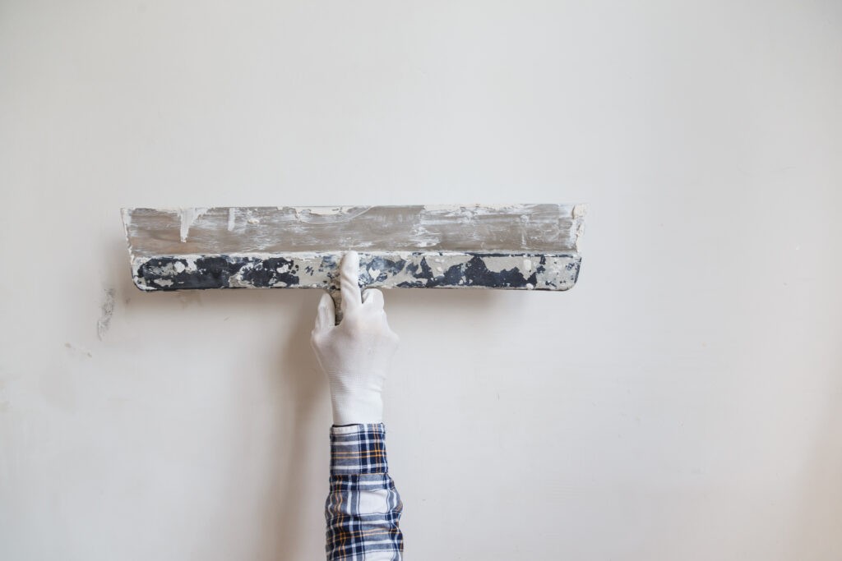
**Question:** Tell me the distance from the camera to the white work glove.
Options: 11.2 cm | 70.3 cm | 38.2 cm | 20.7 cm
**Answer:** 70.3 cm

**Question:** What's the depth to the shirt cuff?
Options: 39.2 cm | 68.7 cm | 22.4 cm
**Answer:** 68.7 cm

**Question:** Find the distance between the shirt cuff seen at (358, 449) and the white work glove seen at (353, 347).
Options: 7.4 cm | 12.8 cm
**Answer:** 12.8 cm

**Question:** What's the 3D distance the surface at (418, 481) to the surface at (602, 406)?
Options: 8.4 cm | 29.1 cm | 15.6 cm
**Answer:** 29.1 cm

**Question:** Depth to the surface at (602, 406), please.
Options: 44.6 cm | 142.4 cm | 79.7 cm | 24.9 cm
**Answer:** 79.7 cm

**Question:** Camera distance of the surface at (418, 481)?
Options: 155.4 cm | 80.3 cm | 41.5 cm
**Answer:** 80.3 cm

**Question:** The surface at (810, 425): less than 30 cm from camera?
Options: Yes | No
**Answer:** No

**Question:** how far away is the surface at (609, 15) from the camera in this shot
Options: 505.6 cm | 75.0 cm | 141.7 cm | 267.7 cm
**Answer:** 75.0 cm

